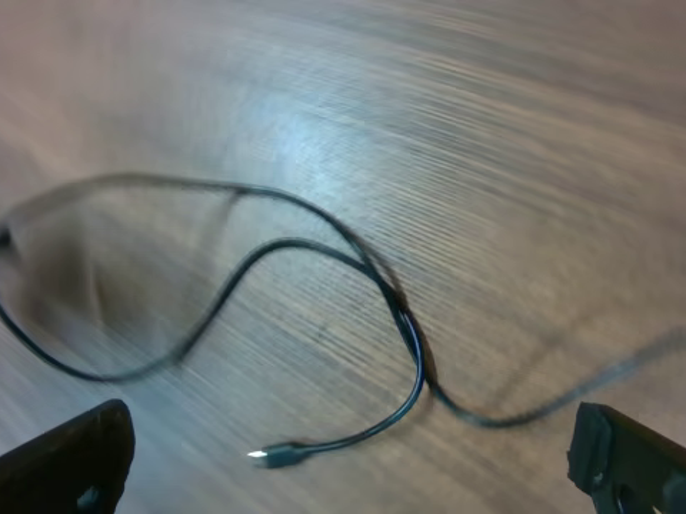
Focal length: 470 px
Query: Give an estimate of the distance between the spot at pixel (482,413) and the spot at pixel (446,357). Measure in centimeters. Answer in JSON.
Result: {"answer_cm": 2.7}
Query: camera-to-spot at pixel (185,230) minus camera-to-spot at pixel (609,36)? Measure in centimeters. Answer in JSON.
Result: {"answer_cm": 7.2}
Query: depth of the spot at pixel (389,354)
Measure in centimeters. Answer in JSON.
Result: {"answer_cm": 20.8}
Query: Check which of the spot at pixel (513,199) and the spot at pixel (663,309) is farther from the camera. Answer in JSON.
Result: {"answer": "spot at pixel (513,199)"}
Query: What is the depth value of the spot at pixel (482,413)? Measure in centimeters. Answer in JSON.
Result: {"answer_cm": 18.9}
